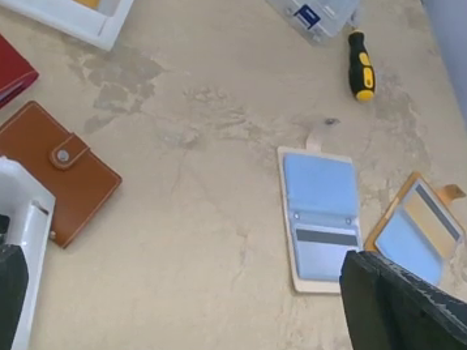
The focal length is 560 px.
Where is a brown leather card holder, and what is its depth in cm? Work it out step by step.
Pixel: (31, 140)
Edges: (1, 126), (93, 214)
Apparent size = √((93 - 1)² + (214 - 126)²) = 127 px
Real size ≈ 10.3 cm
Distance from the camera = focal length · real size / apparent size = 560 · 10.3 / 127 = 45.4 cm
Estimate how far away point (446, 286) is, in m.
0.679
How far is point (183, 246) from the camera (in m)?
0.520
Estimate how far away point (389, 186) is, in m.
0.689
